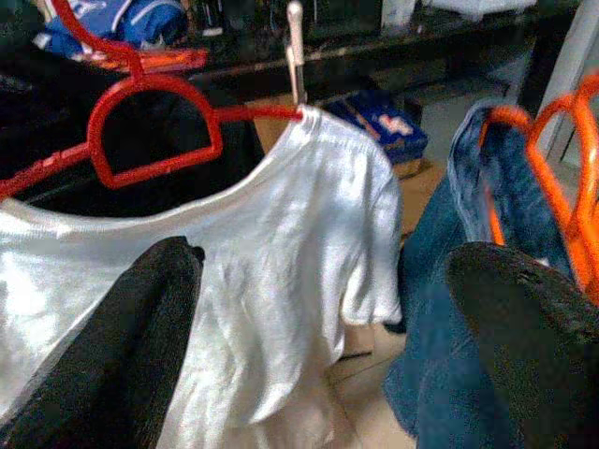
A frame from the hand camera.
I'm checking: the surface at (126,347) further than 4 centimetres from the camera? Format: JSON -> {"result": true}
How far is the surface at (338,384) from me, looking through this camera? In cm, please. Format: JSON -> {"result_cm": 97.6}
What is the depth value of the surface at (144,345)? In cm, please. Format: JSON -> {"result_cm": 6.6}
